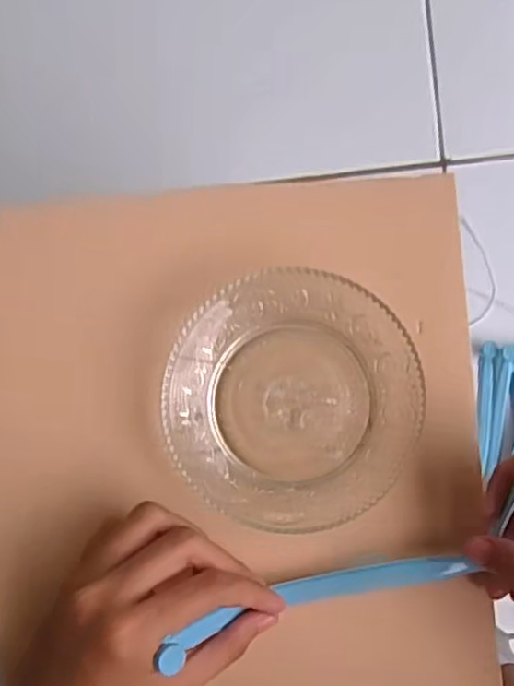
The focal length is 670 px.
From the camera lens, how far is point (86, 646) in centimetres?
24.7

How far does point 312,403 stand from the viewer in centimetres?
31.3

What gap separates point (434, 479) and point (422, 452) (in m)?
0.01

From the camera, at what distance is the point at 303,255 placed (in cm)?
33.0

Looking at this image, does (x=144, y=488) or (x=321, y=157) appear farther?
(x=321, y=157)

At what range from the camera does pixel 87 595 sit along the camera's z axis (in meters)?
0.26

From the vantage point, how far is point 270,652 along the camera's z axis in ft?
1.05

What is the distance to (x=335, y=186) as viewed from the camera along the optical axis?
0.33 meters

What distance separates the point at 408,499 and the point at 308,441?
5.6 cm

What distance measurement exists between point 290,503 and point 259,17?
57.3cm

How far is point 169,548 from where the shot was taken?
27.0 cm

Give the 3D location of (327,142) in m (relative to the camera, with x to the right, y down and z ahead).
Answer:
(0.073, -0.201, 0.747)

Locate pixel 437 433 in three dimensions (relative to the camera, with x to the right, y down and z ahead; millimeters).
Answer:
(86, 44, 317)

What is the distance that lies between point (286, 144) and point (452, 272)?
0.48 metres

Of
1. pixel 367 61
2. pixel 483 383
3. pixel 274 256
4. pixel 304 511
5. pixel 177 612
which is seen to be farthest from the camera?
pixel 367 61

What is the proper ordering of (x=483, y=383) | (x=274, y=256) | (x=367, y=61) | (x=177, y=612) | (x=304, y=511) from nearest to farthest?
(x=177, y=612), (x=304, y=511), (x=274, y=256), (x=483, y=383), (x=367, y=61)

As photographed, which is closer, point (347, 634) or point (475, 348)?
point (347, 634)

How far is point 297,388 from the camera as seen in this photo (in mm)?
315

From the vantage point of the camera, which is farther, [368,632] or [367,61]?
[367,61]

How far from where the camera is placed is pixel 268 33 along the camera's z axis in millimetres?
731

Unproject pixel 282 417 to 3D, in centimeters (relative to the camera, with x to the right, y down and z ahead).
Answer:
(1.2, 3.5, 31.2)

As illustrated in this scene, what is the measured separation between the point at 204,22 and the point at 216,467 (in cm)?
56.5

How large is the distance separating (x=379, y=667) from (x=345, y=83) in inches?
22.90
